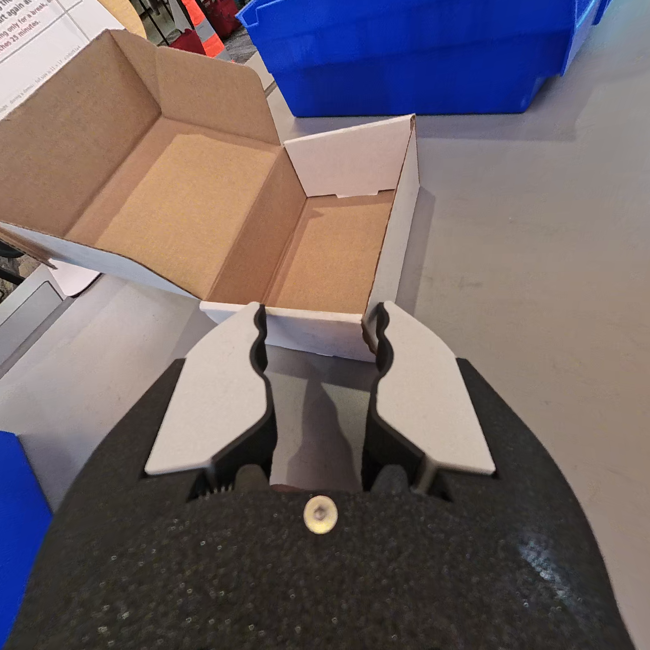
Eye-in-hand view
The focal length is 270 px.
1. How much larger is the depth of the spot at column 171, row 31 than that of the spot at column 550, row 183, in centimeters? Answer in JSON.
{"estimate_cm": 363.4}
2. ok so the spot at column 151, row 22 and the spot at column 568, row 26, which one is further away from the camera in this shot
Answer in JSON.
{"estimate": "spot at column 151, row 22"}
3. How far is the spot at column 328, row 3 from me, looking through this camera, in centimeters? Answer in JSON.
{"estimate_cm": 22.2}
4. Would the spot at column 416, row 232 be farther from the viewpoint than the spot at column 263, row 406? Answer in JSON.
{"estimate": true}
